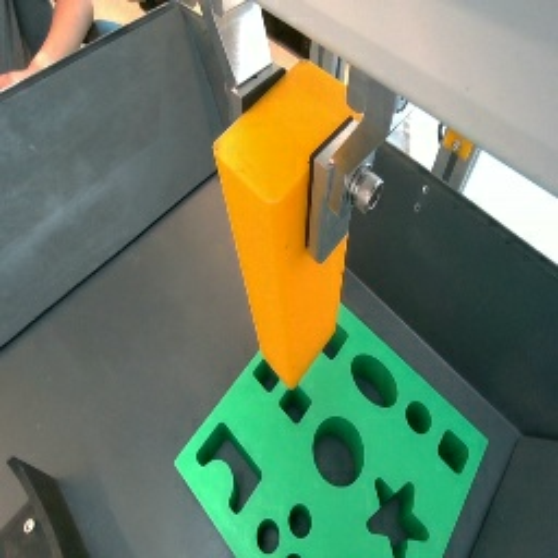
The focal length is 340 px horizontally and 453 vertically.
The distance from the camera to the point at <175, 310> comes out to 48 centimeters.
The point at <147, 397> lies at a distance from the point at <33, 219> of about 25 centimeters.
The point at <458, 338> appears at a camera distance of 42 centimeters.
In the real scene, the point at <450, 188> and the point at <175, 310> are separated by 36 centimeters, point to point.
Of the point at <33, 219> and the point at <147, 463>, the more remote from the camera is the point at <33, 219>.
The vector from the point at <458, 338> to the point at <389, 182> has a length of 17 centimeters.
